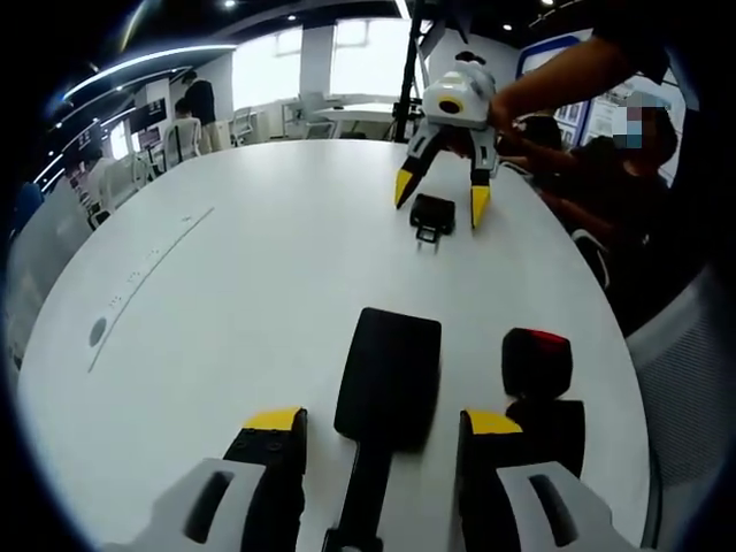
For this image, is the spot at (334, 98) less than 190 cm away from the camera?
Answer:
no
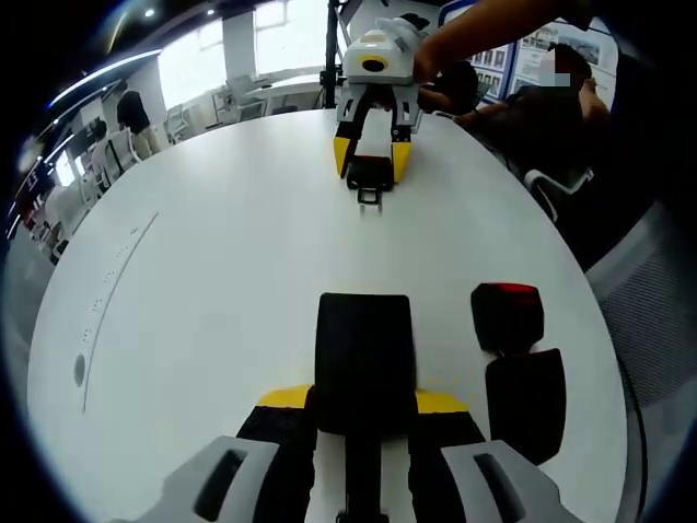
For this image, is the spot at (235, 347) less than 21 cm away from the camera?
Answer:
yes
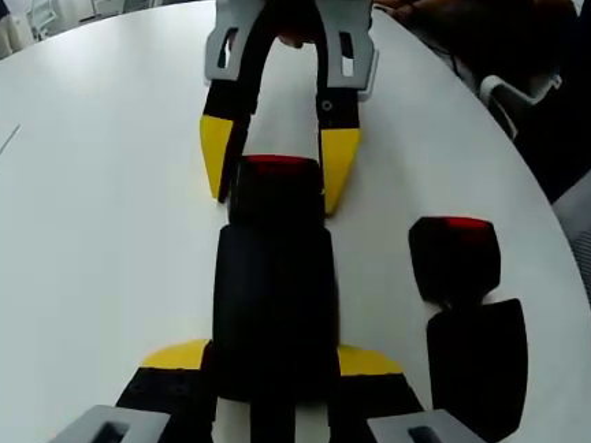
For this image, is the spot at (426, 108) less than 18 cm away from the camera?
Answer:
no
